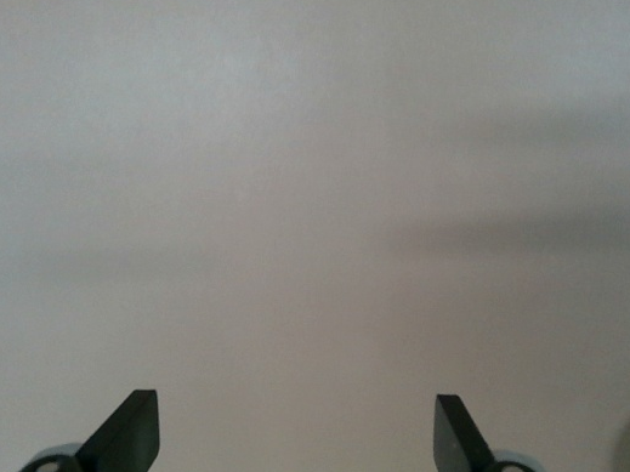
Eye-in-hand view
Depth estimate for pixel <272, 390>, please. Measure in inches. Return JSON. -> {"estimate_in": 21.1}
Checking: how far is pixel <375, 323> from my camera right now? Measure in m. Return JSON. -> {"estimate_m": 0.497}
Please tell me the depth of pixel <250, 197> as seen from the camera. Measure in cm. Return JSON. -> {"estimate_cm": 47.7}
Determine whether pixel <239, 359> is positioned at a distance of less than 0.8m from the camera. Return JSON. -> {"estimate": true}
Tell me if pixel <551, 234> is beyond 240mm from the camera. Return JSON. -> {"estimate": true}
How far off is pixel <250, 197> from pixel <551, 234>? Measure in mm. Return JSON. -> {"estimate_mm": 297}
